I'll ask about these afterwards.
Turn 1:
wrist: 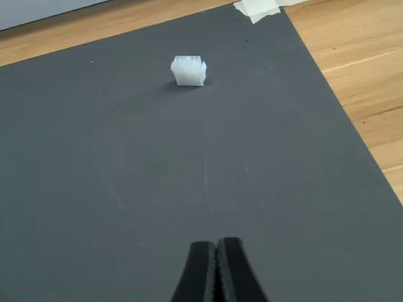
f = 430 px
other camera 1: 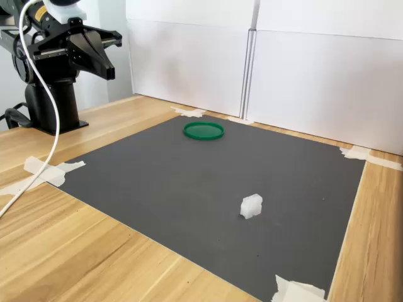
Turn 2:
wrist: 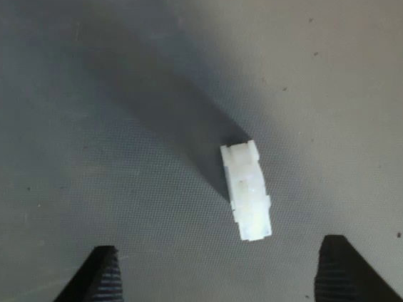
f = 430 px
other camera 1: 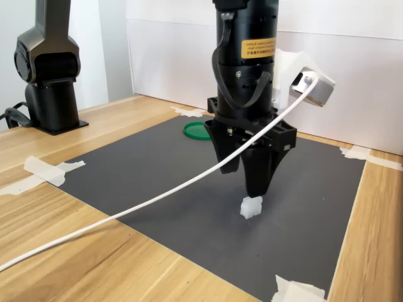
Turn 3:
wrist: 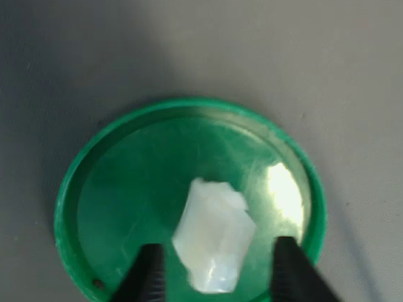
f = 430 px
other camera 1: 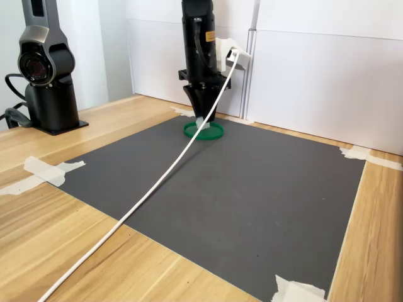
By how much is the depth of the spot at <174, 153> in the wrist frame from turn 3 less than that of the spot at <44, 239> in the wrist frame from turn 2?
27 millimeters.
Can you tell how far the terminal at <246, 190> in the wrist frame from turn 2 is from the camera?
127 millimeters.
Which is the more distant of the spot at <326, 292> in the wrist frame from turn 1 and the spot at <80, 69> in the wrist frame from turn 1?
The spot at <80, 69> in the wrist frame from turn 1.
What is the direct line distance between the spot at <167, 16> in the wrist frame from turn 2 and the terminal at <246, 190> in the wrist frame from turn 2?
57 millimeters.
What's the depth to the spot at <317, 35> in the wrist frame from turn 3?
125 millimeters.
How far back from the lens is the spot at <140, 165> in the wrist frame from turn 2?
149 millimeters.
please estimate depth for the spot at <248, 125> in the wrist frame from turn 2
144 millimeters.
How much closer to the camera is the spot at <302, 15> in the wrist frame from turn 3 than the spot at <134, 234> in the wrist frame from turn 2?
38 millimeters.
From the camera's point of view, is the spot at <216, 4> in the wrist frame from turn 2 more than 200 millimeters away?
Nope.
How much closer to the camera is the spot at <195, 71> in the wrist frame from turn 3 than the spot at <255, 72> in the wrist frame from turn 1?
249 millimeters.
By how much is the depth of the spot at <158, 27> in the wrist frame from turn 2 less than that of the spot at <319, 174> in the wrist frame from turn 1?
171 millimeters.
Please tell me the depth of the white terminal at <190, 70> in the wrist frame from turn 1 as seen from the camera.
368 millimeters.
